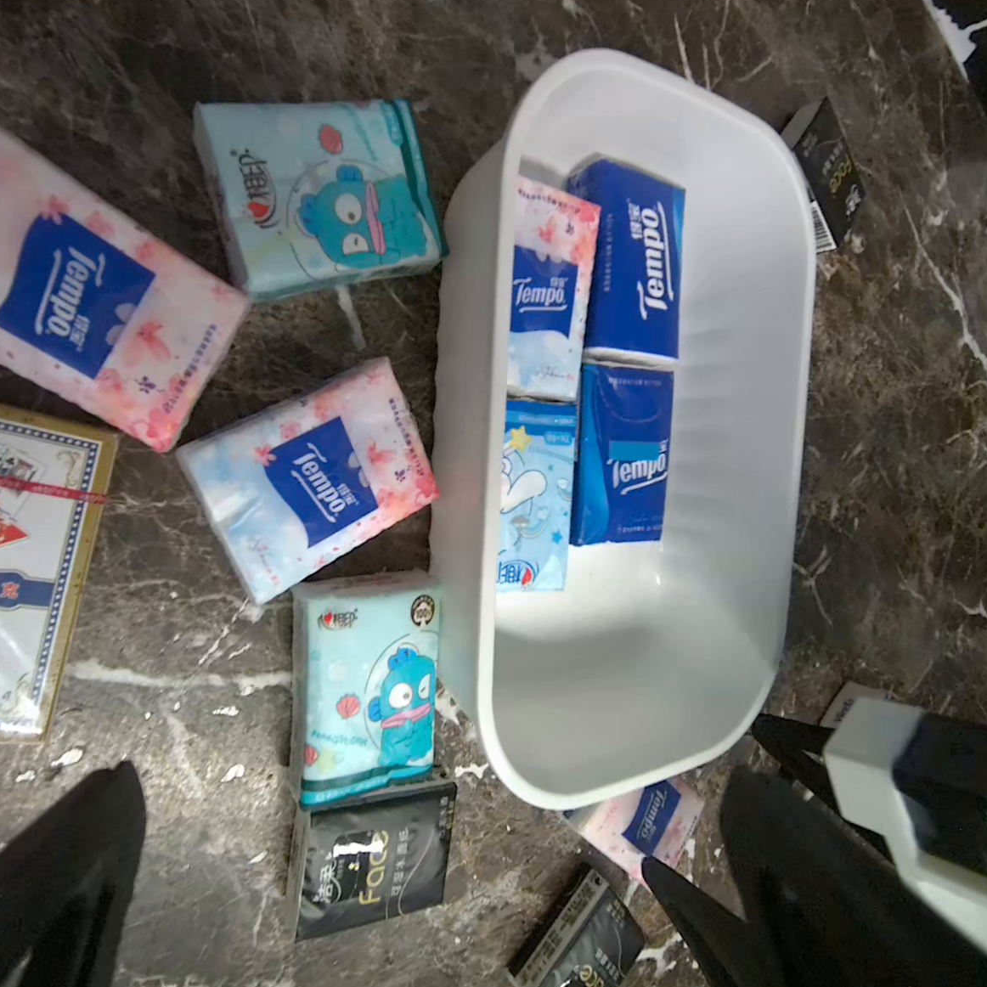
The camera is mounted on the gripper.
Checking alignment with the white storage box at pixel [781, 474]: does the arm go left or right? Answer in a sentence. The white storage box at pixel [781, 474] is positioned to the gripper's right.
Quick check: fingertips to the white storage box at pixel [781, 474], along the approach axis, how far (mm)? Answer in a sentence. Measured along the approach axis, the fingertips are short of the white storage box at pixel [781, 474] by 168 millimetres.
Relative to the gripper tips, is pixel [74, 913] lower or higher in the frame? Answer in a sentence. Pixel [74, 913] is lower in the frame.
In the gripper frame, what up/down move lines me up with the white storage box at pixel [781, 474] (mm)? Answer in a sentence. The up/down offset of the white storage box at pixel [781, 474] from the tool axis, in gripper coordinates, is 28 millimetres down.
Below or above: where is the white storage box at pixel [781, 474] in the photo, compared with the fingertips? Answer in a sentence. The white storage box at pixel [781, 474] appears above the fingertips in the photo.
